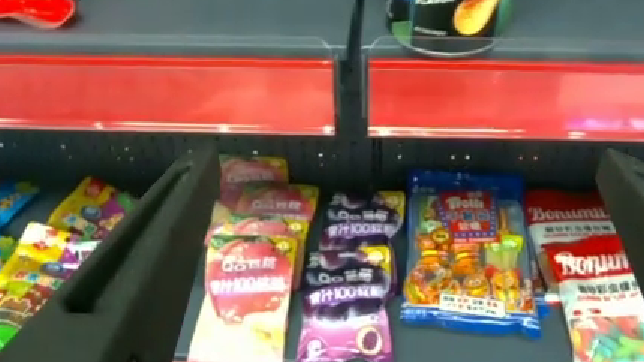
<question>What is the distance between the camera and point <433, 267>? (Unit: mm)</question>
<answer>599</answer>
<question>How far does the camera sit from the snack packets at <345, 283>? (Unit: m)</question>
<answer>0.619</answer>
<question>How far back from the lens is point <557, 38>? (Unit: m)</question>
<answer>0.246</answer>
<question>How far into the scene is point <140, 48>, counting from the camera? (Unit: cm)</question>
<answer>27.5</answer>
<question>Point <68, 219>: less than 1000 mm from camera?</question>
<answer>yes</answer>
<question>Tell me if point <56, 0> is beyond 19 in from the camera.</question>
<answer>no</answer>
